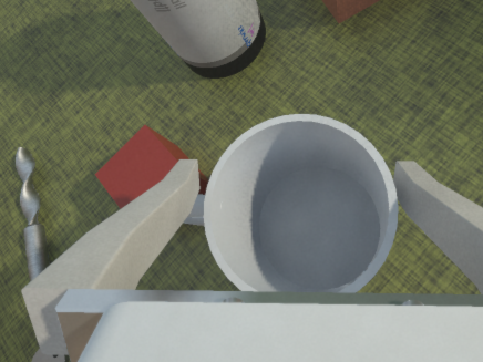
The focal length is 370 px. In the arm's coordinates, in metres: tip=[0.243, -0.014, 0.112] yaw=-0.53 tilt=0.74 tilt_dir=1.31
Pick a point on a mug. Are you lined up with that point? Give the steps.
Mug: at (299, 207)
Going straight down, the gripper lands at: (315, 203)
Offset right in the image: about -0.009 m
Offset up in the image: about -0.002 m
Image right, in the arm's axes = (cos(yaw), sin(yaw)) = (cos(-0.53), sin(-0.53)) = (0.863, -0.506)
Image up, in the arm's axes = (-sin(yaw), cos(yaw)) = (0.506, 0.863)
Move = offset right * image right + offset up * image up = -0.009 * (0.863, -0.506) + (-0.002) * (0.506, 0.863) = (-0.009, 0.003) m
Target = tip + move = (0.243, -0.014) + (-0.009, 0.003) = (0.234, -0.011) m
Length of the move = sqrt((-0.009)^2 + 0.003^2) = 0.009 m
Lined up (within 0.02 m)? 0.009 < 0.02, so yes
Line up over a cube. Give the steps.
Cube: at (142, 166)
Going straight down, the gripper lands at: (315, 203)
Offset right in the image: about -0.090 m
Offset up in the image: about 0.017 m
Image right, in the arm's axes = (cos(yaw), sin(yaw)) = (cos(-0.53), sin(-0.53)) = (0.863, -0.506)
Image up, in the arm's axes = (-sin(yaw), cos(yaw)) = (0.506, 0.863)
Move = offset right * image right + offset up * image up = -0.090 * (0.863, -0.506) + 0.017 * (0.506, 0.863) = (-0.069, 0.060) m
Target = tip + move = (0.243, -0.014) + (-0.069, 0.060) = (0.174, 0.046) m
Length of the move = sqrt((-0.069)^2 + 0.060^2) = 0.091 m
Lined up before the move (within 0.02 m)? 0.091 >= 0.02, so no
